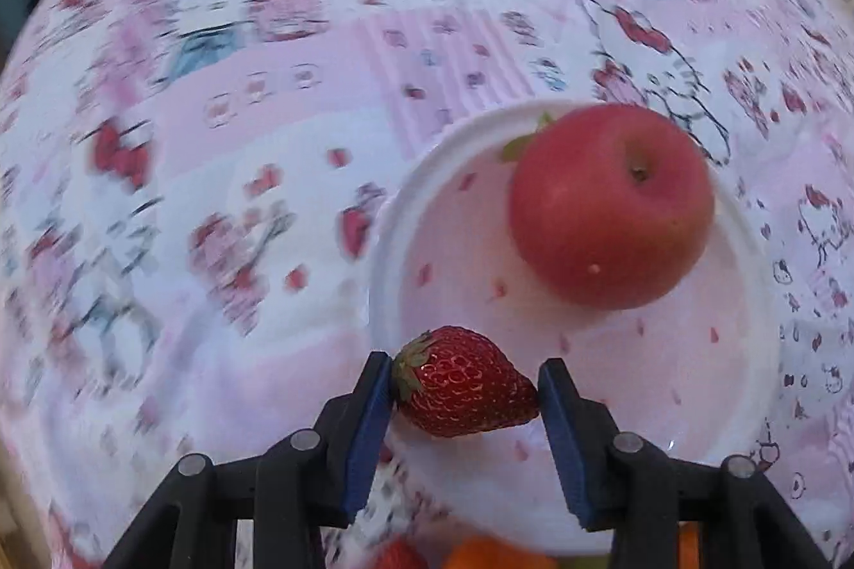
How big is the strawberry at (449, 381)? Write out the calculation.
Real size ~ 3.5 cm
Edges: (396, 390), (516, 370)
Size in the image = sqrt((516 - 396)**2 + (390 - 370)**2) = 122 px
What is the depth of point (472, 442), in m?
0.14
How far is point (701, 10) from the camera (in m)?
0.23
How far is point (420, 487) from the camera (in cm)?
13.5
